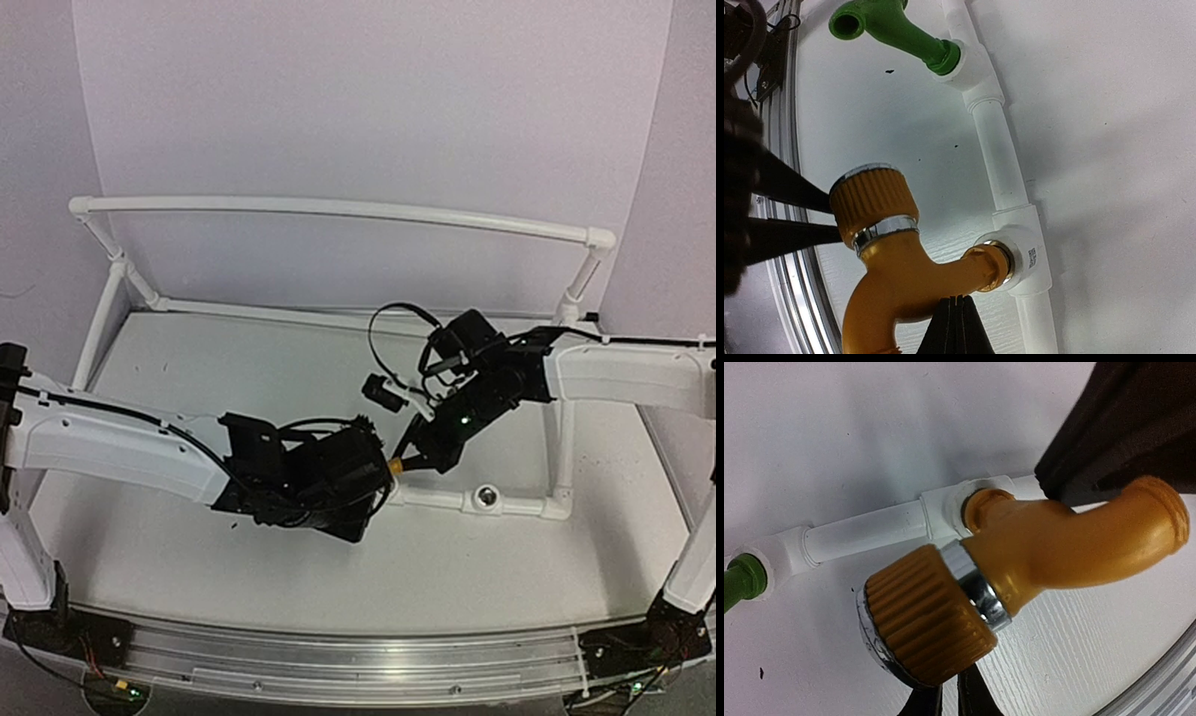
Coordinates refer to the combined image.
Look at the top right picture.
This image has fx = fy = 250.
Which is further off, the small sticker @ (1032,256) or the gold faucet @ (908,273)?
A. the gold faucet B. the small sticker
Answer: B. the small sticker
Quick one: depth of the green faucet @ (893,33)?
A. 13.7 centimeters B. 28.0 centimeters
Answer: A. 13.7 centimeters
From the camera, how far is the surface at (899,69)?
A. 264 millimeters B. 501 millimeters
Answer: A. 264 millimeters
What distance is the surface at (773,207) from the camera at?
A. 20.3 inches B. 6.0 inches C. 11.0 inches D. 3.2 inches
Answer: C. 11.0 inches
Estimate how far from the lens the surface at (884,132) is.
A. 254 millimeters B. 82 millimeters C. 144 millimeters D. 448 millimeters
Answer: A. 254 millimeters
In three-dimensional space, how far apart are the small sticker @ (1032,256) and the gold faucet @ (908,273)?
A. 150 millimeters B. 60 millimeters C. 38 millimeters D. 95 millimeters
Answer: D. 95 millimeters
